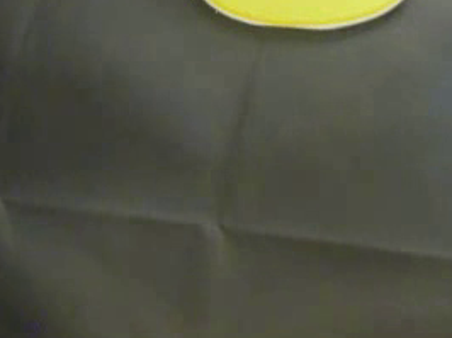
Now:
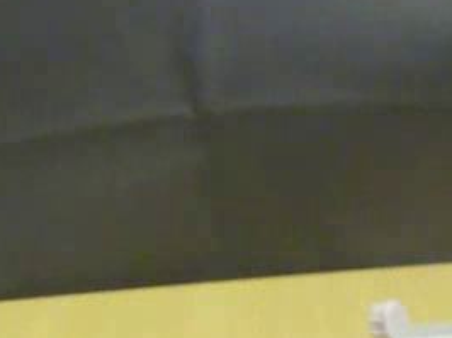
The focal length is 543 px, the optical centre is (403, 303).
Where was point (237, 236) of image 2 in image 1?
out of view
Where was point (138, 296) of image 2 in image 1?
out of view
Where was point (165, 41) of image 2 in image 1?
out of view
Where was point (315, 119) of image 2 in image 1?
out of view
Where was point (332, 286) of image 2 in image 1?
out of view
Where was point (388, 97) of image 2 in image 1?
out of view
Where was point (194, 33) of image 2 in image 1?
out of view
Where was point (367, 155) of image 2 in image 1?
out of view
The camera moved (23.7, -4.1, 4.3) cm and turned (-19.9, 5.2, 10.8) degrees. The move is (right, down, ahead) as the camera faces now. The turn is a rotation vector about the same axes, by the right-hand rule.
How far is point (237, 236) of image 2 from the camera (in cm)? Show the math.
Match in image 1: out of view, so can't triangulate
Depth by eye ≈ 65.5 cm
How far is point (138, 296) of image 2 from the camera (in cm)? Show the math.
Match in image 1: out of view, so can't triangulate
Depth by eye ≈ 55.6 cm
